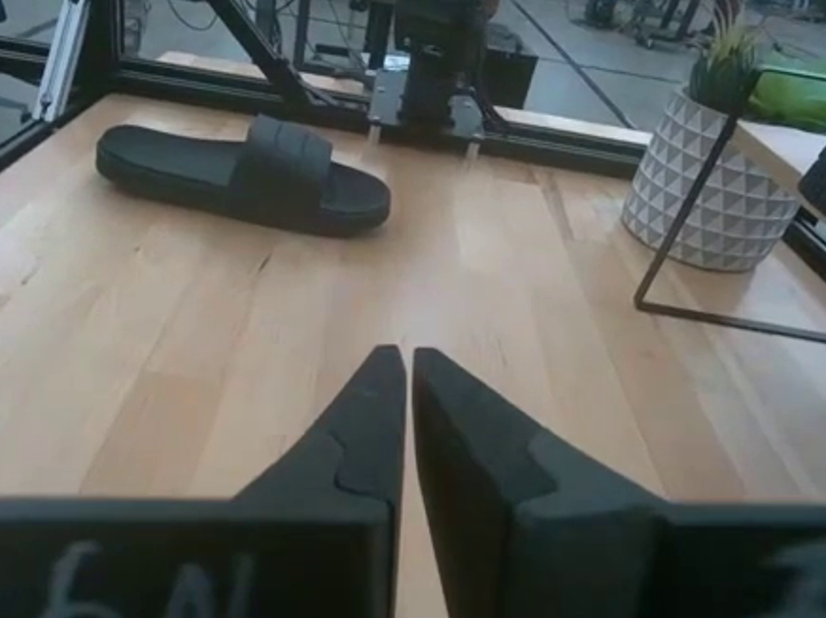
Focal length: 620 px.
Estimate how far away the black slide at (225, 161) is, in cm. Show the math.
Real span ≈ 23.7 cm
Edge pixels: (104, 133), (390, 200)
Span in pixels = √((390 - 104)² + (200 - 133)²) = 294 px
Depth = focal length · real span / span in pixels = 620 · 23.7 / 294 = 50.0 cm
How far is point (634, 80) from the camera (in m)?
3.718
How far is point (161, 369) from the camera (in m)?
0.331
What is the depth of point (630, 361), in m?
0.402
